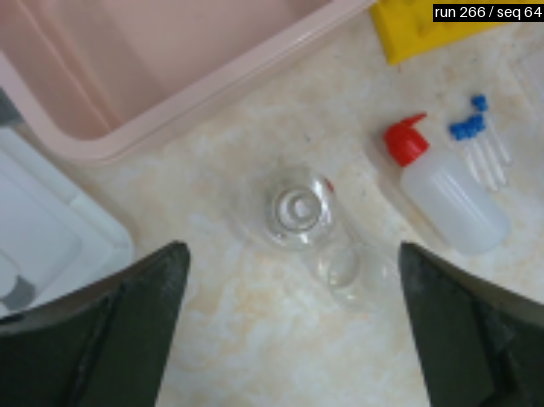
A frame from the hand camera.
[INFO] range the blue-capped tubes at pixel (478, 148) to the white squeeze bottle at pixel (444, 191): 9.7 cm
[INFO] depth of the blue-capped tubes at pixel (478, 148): 39.0 cm
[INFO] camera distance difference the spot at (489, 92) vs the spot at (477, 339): 31.0 cm
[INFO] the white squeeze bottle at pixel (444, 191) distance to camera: 33.6 cm
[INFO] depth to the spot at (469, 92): 39.1 cm
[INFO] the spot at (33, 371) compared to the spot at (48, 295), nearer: the spot at (33, 371)
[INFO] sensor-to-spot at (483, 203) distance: 33.6 cm
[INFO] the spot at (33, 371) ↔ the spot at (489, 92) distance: 46.1 cm
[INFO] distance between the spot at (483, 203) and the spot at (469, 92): 13.5 cm
